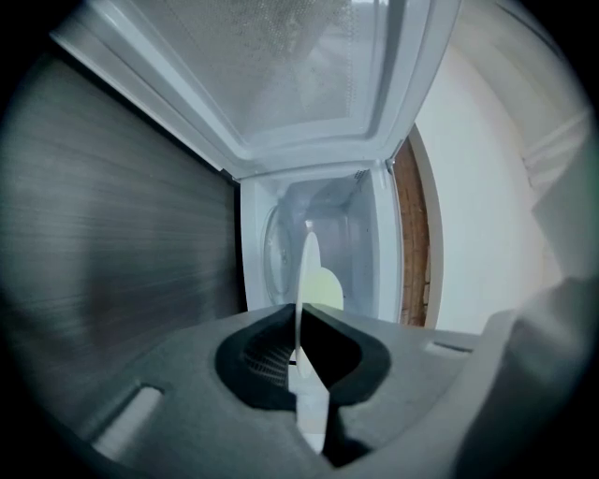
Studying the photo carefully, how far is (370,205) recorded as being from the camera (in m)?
0.20

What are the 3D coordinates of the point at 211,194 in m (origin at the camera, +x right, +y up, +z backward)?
(-0.128, 0.065, -0.182)

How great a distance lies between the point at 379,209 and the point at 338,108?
13.6 cm

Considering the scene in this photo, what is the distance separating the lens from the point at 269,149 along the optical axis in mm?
156

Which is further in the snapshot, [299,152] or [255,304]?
[255,304]

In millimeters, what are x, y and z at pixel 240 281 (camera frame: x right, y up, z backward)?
(-106, -76, -235)

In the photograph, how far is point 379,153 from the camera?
153 millimetres

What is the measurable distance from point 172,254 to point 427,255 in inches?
87.31

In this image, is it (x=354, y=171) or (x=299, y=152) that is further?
(x=354, y=171)

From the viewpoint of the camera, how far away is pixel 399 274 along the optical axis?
0.566 ft

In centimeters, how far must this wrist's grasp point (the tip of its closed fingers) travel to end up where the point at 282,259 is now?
19.7

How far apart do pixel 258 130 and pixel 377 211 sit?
181 mm

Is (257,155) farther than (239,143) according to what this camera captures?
Yes

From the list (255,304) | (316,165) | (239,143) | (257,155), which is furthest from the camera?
(255,304)

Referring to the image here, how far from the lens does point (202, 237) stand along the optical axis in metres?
0.17

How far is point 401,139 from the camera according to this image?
124 millimetres

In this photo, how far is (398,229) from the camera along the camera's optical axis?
0.573 feet

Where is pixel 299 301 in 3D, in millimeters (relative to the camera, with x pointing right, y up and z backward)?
(0, -47, -100)

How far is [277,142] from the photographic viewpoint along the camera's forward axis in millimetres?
148

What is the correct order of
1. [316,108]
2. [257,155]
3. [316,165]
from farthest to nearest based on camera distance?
[316,165] → [257,155] → [316,108]

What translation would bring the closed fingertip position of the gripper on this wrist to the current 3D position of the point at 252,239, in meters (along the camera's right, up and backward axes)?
(-0.084, 0.052, -0.109)

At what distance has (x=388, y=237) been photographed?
0.18 m

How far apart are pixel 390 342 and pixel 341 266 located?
40.5 centimetres

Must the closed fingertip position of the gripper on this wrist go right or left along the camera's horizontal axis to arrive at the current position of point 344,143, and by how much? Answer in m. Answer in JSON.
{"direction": "right", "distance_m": 0.045}

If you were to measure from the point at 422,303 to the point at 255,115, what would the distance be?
7.743 ft

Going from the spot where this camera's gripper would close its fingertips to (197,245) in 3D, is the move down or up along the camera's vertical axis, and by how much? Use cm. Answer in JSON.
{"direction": "up", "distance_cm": 4.4}

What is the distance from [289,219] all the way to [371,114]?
328 millimetres
